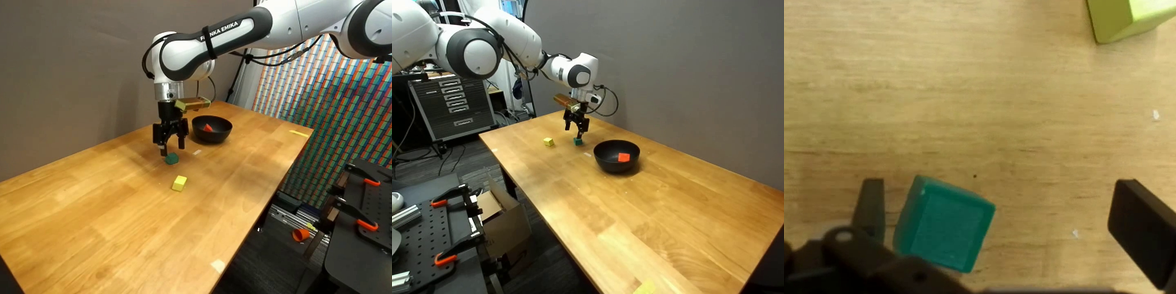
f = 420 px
- Looking at this photo, is pixel 939,240 farther from the camera than pixel 839,236? Reply YES or NO.
- YES
- Which is farther from the spot the photo was taken from, the green cubic block seen at 948,225 or pixel 1098,62?
- pixel 1098,62
- Measure how far the green cubic block seen at 948,225 and pixel 785,18 are from each other.
- around 11.2 cm
- Tell me which of pixel 891,184 and pixel 1112,251 sits nearer to the lens.
- pixel 891,184
- Need depth of pixel 805,93 from the camera.
- around 17.8 cm
- Can you measure pixel 891,184 to pixel 805,93?
- around 5.6 cm
- How far away does pixel 785,18 sit from the point where this was shot?
- around 17.4 cm
- I want to know how far pixel 1098,62 is from pixel 839,236.
- around 15.9 cm
